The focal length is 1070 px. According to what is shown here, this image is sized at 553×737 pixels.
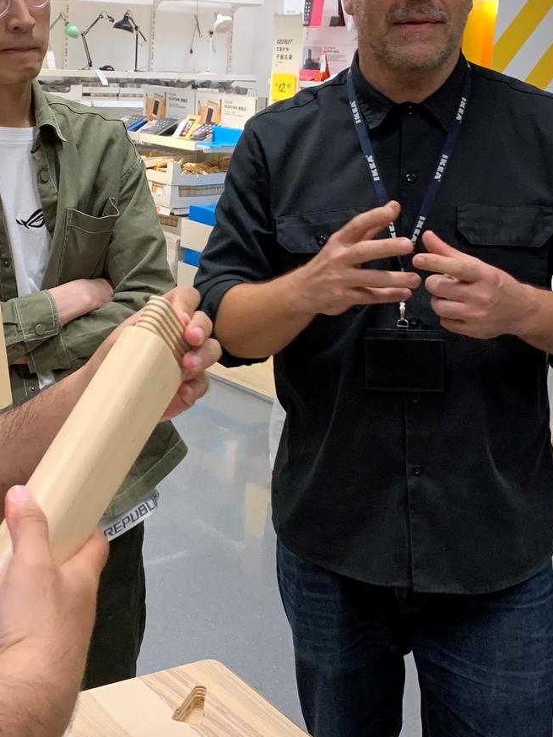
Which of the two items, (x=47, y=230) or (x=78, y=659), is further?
(x=47, y=230)

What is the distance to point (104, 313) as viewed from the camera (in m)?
1.81

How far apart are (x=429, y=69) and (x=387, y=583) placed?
0.79 m

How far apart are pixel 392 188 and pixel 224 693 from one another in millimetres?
802

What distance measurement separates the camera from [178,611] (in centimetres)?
360

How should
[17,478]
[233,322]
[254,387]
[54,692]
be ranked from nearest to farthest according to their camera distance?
[54,692] → [17,478] → [233,322] → [254,387]

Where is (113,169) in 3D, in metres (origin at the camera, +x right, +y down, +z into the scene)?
(-0.29, -0.36, 1.89)

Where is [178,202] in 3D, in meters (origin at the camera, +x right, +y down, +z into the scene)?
(-0.64, -1.09, 6.92)

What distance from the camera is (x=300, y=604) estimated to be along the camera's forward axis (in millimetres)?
1797

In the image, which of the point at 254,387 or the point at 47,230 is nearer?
the point at 47,230

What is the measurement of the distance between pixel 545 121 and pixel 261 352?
1.93 ft

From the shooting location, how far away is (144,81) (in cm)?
1153

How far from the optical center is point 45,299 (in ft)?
5.73

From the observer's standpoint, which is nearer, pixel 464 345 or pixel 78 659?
pixel 78 659

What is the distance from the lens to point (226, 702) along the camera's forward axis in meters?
1.50

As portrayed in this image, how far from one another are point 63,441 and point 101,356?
6.6 inches

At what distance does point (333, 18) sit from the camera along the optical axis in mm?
5951

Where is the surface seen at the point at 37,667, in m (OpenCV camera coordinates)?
(-0.16, 0.19, 0.71)

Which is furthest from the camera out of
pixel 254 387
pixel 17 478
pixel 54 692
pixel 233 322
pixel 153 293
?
pixel 254 387

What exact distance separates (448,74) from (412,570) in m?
0.78

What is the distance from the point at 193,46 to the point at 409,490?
11531mm

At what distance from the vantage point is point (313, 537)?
1734 millimetres

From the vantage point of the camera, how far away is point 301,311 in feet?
5.05
